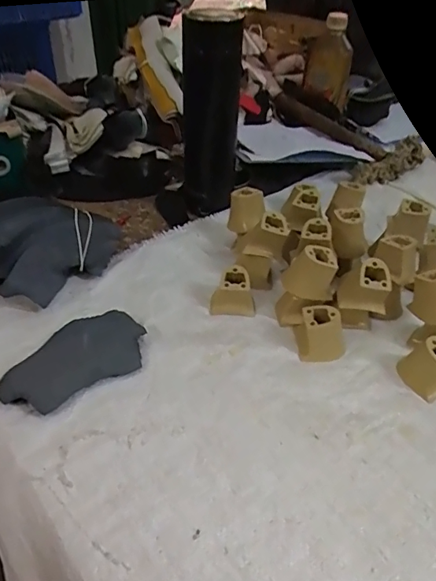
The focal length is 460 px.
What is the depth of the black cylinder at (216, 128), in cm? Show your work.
Edge pixels: (213, 21), (213, 213)
Real size ≈ 22.3 cm
Size in the image = 213 - 21 = 192 px
Depth = focal length × real size / size in the image = 460 × 22.3 / 192 = 53.4 cm
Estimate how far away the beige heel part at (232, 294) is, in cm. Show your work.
Edge pixels: (233, 265), (233, 315)
Real size ≈ 4.9 cm
Size in the image = 315 - 265 = 50 px
Depth = focal length × real size / size in the image = 460 × 4.9 / 50 = 45.1 cm
